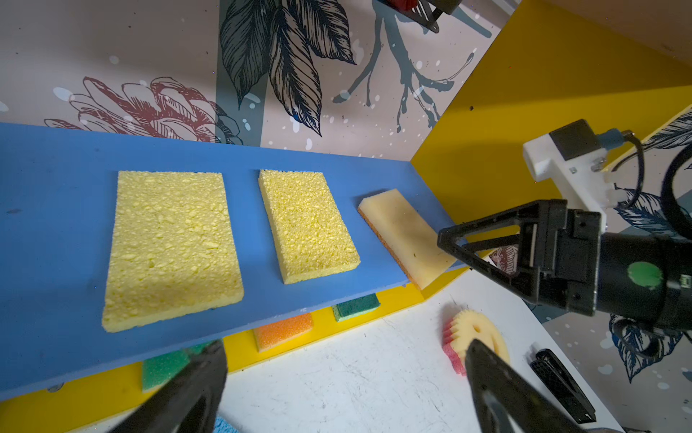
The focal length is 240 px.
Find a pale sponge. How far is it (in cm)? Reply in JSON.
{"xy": [174, 269], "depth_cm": 17.0}
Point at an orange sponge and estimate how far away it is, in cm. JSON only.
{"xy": [272, 334], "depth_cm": 28.8}
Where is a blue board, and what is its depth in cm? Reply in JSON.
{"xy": [58, 166], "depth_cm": 19.5}
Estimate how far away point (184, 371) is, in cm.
7.6
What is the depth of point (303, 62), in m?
0.45
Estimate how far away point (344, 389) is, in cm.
31.1
